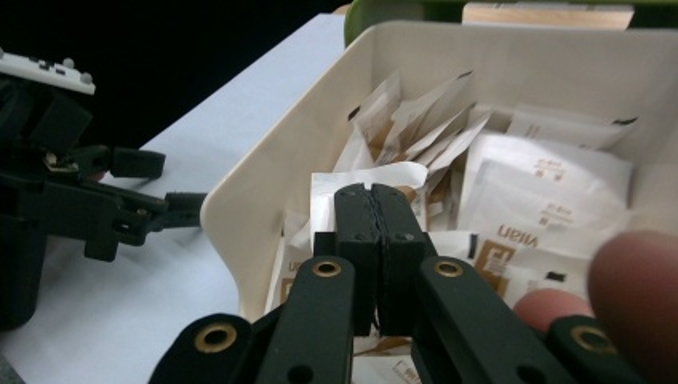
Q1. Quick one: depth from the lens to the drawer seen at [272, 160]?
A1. 132 millimeters

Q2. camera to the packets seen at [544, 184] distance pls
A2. 134 millimeters

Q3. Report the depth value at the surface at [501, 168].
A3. 133 millimeters

